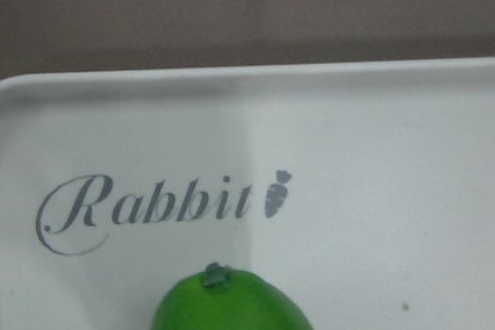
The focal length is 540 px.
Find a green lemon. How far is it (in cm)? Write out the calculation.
Location: (220, 315)
Edges: (156, 313), (301, 313)
Size in pixels = 301 − 156 = 145 px
Physical size ≈ 4.1 cm
Depth = focal length × physical size ÷ size in pixels = 540 × 4.1 ÷ 145 = 15.3 cm
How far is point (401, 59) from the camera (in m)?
0.19
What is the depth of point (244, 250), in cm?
18.8
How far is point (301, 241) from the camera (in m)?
0.19
